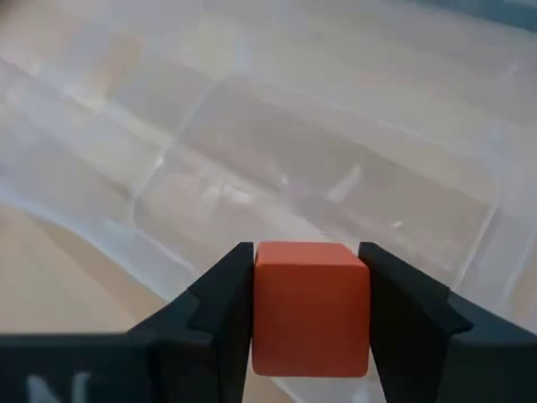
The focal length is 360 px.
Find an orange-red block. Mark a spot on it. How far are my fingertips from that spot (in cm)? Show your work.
Where the fingertips would meet: at (304, 259), depth: about 10.9 cm
Orange-red block: at (311, 278), depth: about 8.7 cm
Ahead = object depth - fingertip depth = 8.7 - 10.9 = -2.2 cm
Right of the fingertips: about 0.0 cm
Down from the fingertips: about 0.1 cm
Straight-line distance = sqrt(ahead^2 + right^2 + down^2) = sqrt((-2.2)^2 + 0.0^2 + 0.1^2) = 2.2 cm
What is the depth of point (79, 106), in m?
0.26
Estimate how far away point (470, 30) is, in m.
0.20
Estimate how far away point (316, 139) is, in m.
0.20
